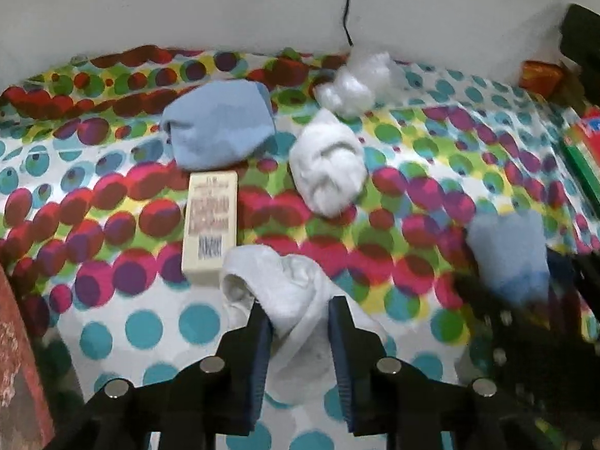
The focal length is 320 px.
<question>Relative to the photo, should the rolled white sock be pushed down or up so it arrives at the crumpled plastic bag @ (356, 82)?</question>
<answer>Up.</answer>
<question>Tell me whether the crumpled plastic bag @ (356, 82) needs to go down or up in the image to reach the small cardboard box @ (209, 224).</question>
<answer>Down.</answer>
<question>Considering the gripper fingers open to 2 cm, is the rolled white sock narrow enough to fit between them?</question>
<answer>Nope.</answer>
<question>Compared with the rolled white sock, is the small cardboard box @ (209, 224) further right or left in the photo?</question>
<answer>Left.</answer>
